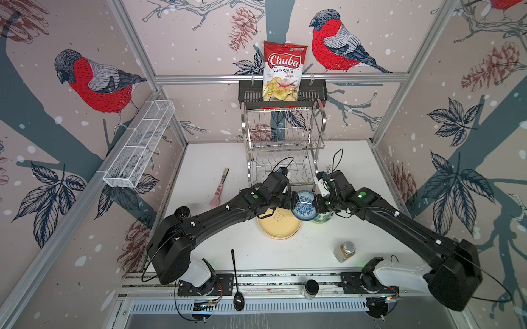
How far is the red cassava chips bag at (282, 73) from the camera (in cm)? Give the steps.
Edge pixels: (263, 71), (301, 75)
Physical span ≈ 16.7 cm
Apparent span = √((301 − 263)² + (75 − 71)²) = 38 px
Focal length ≈ 200 px
Depth = focal length × physical span / apparent span = 200 × 16.7 / 38 = 87.9 cm
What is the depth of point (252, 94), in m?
0.96
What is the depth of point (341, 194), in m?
0.61
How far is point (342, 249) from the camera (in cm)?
73.8
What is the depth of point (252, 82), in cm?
93.2
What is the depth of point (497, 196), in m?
0.60
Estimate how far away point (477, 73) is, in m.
0.64
